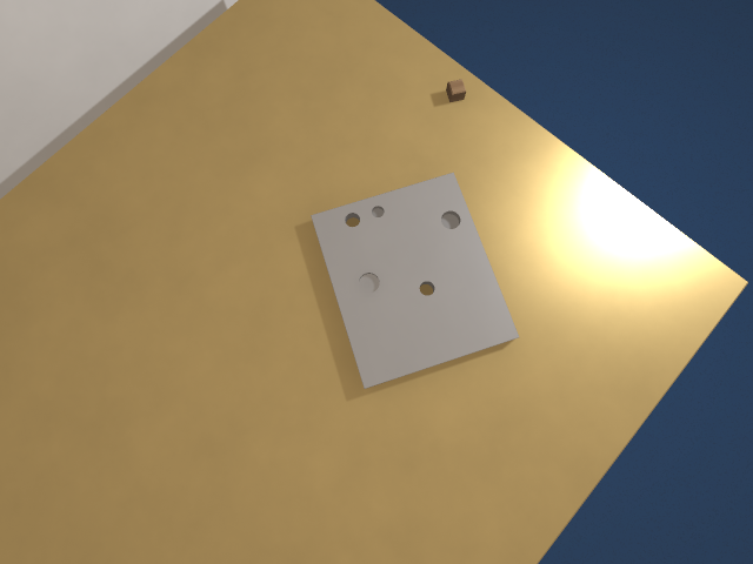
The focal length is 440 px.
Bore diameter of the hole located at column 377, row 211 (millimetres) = 13
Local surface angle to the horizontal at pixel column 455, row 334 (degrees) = 0
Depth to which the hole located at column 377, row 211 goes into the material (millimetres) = 6
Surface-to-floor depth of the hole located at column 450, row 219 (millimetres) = 9
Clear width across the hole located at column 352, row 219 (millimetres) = 16
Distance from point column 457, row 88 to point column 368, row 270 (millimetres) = 235
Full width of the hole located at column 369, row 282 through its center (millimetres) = 21
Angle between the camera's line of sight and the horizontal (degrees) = 77
